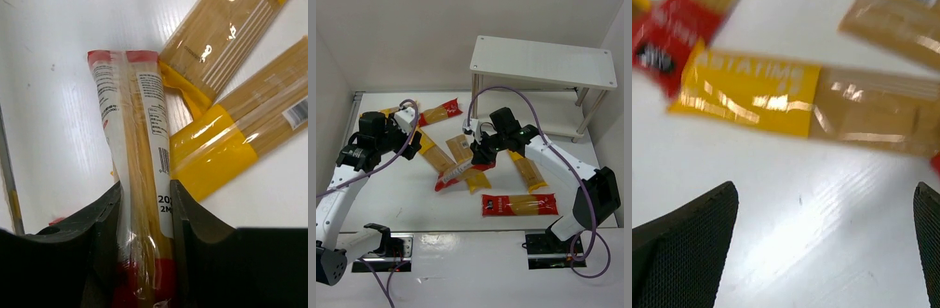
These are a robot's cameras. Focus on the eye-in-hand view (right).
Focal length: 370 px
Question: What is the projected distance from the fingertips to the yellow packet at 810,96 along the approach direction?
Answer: 18.3 centimetres along the approach axis.

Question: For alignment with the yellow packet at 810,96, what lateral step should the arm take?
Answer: 2.2 centimetres left, approximately.

